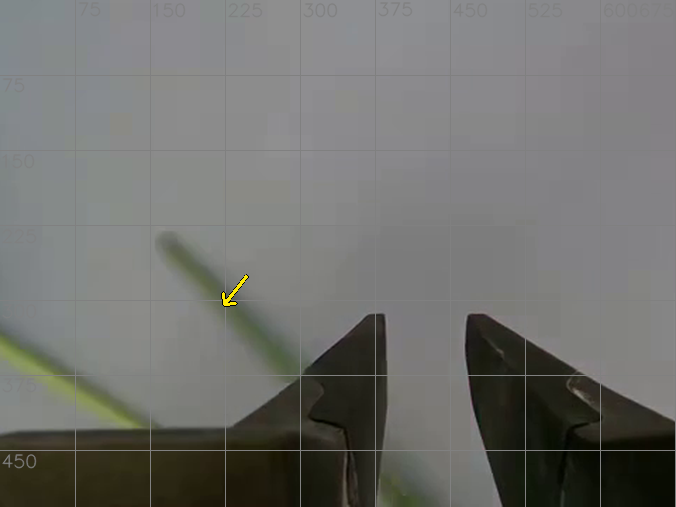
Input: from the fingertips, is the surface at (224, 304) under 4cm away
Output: no
